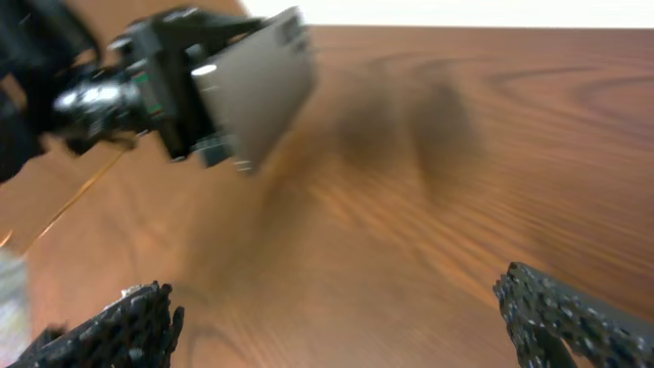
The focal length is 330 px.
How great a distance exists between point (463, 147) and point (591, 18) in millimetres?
218

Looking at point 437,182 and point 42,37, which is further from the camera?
point 437,182

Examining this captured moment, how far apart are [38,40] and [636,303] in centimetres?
46.5

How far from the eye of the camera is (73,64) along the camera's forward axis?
0.259 meters

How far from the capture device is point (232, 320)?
0.378 meters

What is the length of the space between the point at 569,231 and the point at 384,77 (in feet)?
1.070

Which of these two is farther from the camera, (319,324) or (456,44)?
(456,44)

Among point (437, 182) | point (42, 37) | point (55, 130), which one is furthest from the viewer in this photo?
point (437, 182)

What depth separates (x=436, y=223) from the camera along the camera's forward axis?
1.091 ft

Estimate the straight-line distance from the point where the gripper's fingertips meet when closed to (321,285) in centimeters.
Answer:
26.8

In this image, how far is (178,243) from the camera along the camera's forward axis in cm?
50.4

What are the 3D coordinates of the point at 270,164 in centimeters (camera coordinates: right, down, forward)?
(-8.3, -2.8, 51.2)

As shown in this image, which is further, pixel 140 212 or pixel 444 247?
pixel 140 212

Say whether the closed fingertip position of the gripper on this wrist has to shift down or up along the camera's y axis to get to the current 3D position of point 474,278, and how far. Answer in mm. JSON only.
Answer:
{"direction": "down", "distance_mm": 49}

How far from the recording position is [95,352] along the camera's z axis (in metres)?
0.066

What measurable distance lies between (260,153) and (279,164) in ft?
0.894

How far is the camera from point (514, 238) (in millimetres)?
292

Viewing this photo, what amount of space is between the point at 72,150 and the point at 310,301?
0.262 meters

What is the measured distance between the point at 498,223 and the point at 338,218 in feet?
0.551

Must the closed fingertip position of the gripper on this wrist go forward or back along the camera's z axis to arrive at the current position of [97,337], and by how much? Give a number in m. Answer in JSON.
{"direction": "back", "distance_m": 0.028}

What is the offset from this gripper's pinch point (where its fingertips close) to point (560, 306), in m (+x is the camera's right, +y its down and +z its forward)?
(0.051, -0.008, -0.024)

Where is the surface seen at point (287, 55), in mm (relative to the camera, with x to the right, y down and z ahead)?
(-30, -104, 272)

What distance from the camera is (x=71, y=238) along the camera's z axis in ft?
2.205

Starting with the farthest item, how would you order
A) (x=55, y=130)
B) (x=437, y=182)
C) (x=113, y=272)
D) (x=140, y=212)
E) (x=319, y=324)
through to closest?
1. (x=140, y=212)
2. (x=113, y=272)
3. (x=437, y=182)
4. (x=319, y=324)
5. (x=55, y=130)

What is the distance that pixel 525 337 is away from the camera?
0.084 m

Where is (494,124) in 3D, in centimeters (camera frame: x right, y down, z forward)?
(19.0, -6.5, 36.9)

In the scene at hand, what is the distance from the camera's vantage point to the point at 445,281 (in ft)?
0.976
